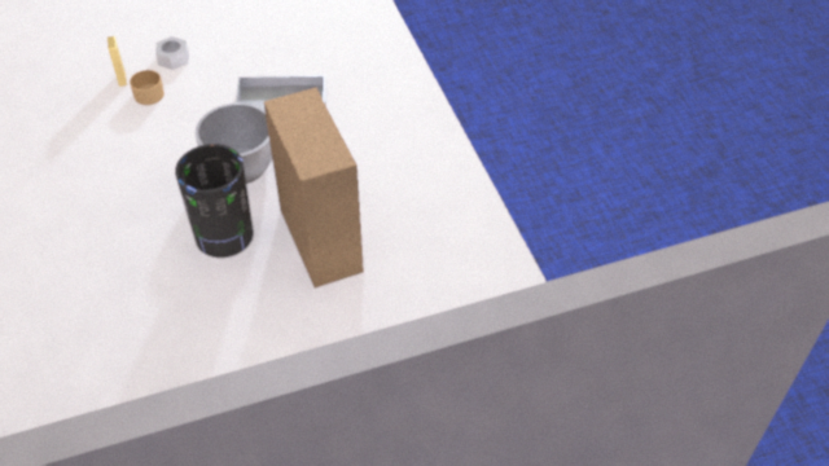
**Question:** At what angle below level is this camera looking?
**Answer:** 50 degrees.

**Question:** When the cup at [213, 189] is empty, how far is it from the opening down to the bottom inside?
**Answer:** 101 millimeters.

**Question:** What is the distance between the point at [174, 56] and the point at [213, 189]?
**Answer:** 338 millimeters.

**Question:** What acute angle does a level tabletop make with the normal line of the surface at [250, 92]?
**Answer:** 88 degrees.

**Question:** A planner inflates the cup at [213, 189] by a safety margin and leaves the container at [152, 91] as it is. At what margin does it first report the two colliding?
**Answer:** 207 millimeters.

